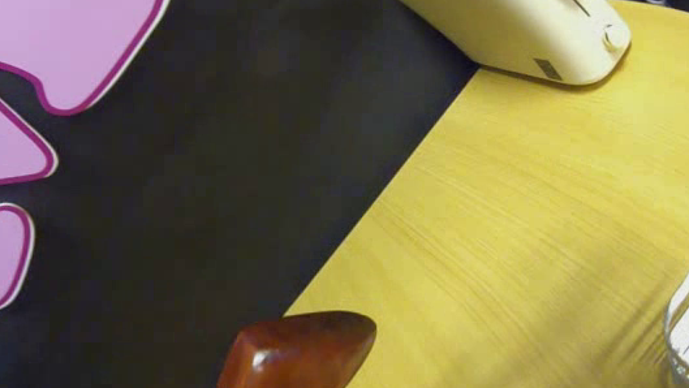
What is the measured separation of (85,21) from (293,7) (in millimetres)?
191

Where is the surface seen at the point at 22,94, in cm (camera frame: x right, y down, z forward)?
(-23.5, -11.0, 24.9)

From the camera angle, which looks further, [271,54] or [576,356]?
[271,54]

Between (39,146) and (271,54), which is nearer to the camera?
(39,146)

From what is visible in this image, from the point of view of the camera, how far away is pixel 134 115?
0.322 meters

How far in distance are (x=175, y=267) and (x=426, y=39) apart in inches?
16.52

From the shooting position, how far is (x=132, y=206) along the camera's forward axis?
35.0cm

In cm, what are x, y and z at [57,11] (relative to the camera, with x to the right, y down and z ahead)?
(-19.9, -18.4, 24.3)

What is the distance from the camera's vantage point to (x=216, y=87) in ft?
1.184

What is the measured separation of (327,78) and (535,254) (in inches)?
10.71

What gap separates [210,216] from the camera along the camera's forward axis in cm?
40.8

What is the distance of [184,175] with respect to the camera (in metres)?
0.373

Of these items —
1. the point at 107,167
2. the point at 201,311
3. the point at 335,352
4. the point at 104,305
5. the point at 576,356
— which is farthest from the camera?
the point at 201,311

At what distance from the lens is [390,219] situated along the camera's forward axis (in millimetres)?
505

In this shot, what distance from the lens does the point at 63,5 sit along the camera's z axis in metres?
0.243

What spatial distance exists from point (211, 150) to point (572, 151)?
33.8cm

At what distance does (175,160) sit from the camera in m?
0.363

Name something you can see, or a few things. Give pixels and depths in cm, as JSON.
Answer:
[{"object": "worktop", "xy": [550, 212], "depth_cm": 33.9}]
